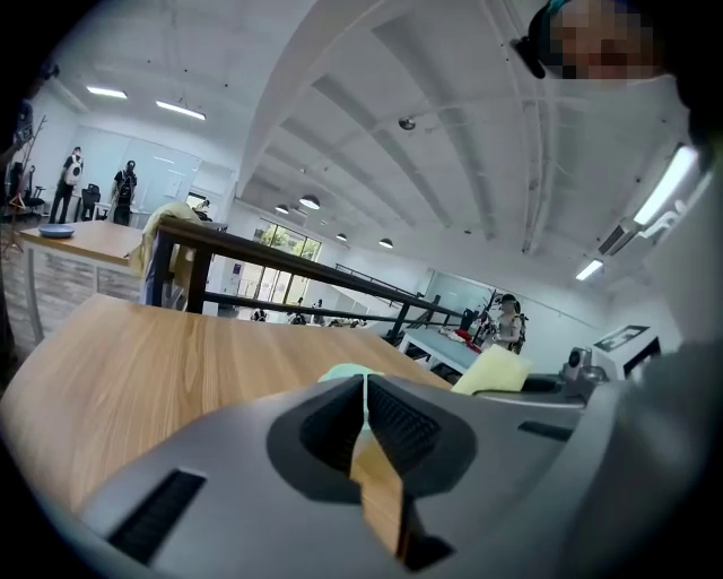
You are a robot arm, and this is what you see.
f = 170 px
distant one of the cloth near [491, 369], point [389, 278] - Point [389, 278]
point [497, 277] depth value - 4.2 metres
point [220, 297]/point [493, 172] farther from lens - Point [493, 172]
point [388, 187] camera distance - 4.1 metres
distance from camera to point [236, 225] - 4.9 metres
point [348, 188] depth from viewpoint - 4.6 metres
Distance (the cloth near [491, 369], point [497, 277]) - 5.6 metres
